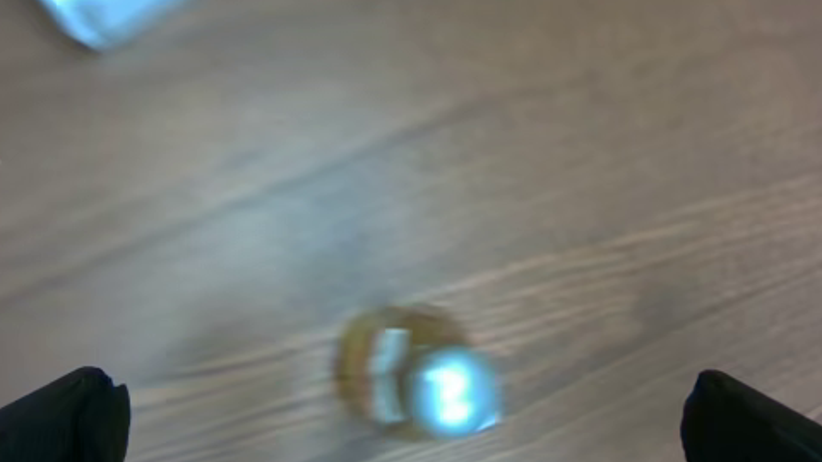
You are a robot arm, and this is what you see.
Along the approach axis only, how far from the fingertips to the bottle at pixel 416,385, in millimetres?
Close to 80 mm.
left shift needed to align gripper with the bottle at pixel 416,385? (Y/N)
N
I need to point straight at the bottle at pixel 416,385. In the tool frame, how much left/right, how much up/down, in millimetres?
It's 11 mm to the right and 74 mm down in the gripper's frame.
